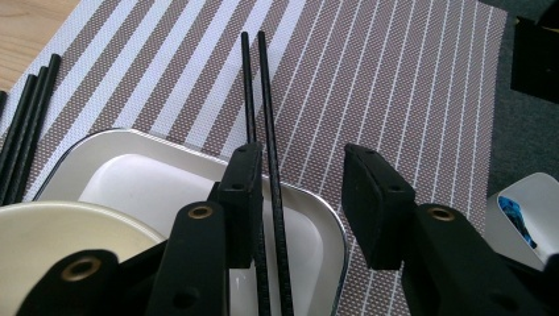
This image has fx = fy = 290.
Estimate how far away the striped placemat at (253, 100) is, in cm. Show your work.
Real size ≈ 28.7 cm
Opposite edges: (56, 87), (493, 116)
Apparent size = √((493 - 56)² + (116 - 87)²) = 438 px
Distance = focal length × real size / apparent size = 290 × 28.7 / 438 = 19.0 cm
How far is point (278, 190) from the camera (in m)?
0.147
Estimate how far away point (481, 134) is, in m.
0.187
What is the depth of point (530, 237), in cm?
76.0
